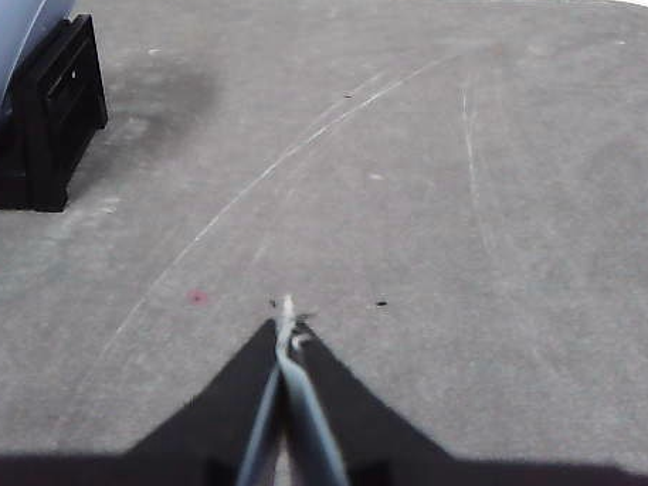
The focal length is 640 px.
Q: Which has the lower depth value, pixel 280,428 or pixel 182,347? Answer in JSON.
A: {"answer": "pixel 280,428"}
Q: From this vantage point, how far off is pixel 556,6? Use millimetres. Answer in JSON.
A: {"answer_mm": 737}
Q: Pixel 182,347 and pixel 556,6: distance? Use millimetres. Answer in JSON.
A: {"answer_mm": 644}
Q: From where this photo was taken, how far away is pixel 7,216? Use millimetres. Answer in JSON.
A: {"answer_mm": 354}
Q: What distance is there between pixel 606,391 and pixel 635,447? Use millimetres. Answer in JSON.
A: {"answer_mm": 26}
